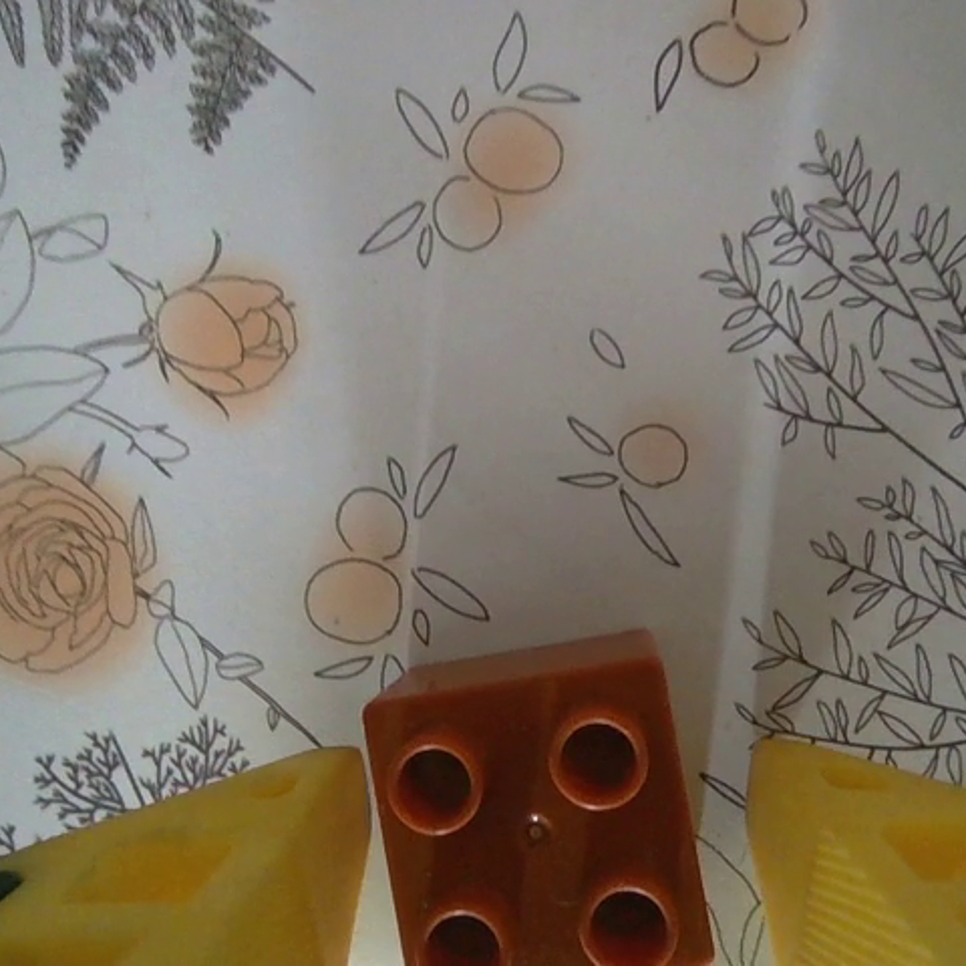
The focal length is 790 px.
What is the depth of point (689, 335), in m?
0.099
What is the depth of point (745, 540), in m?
0.097
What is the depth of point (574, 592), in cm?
9.9
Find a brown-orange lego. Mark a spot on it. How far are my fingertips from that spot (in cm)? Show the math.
Where the fingertips would meet: pixel (559, 781), depth ≈ 9.3 cm
Brown-orange lego: pixel (528, 765), depth ≈ 7.8 cm
Forward = object depth − fingertip depth = 7.8 − 9.3 = -1.5 cm
Right of the fingertips ≈ -0.3 cm
Down from the fingertips ≈ -0.7 cm
Straight-line distance = √(forward² + right² + down²) = √((-1.5)² + (-0.3)² + (-0.7)²) = 1.7 cm
